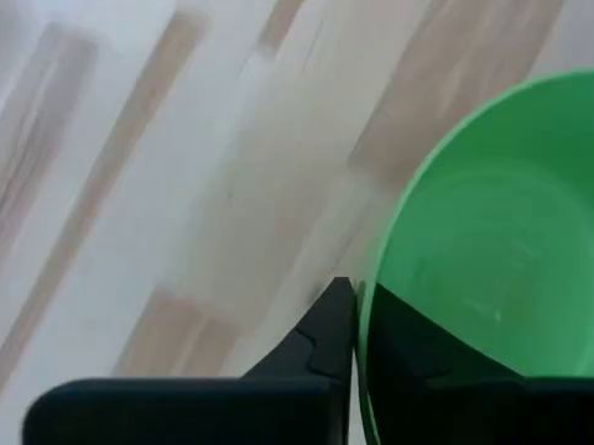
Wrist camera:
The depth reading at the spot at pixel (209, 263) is six inches.
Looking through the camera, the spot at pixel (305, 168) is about six inches away.
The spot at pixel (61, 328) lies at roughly six inches from the camera.
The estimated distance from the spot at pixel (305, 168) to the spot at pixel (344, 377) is four inches.
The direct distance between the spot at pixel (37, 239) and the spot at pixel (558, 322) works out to eight inches.
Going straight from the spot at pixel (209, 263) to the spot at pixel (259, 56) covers three inches.
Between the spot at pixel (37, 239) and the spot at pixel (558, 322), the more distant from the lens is the spot at pixel (37, 239).
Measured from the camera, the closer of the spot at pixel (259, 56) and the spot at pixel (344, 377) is the spot at pixel (344, 377).
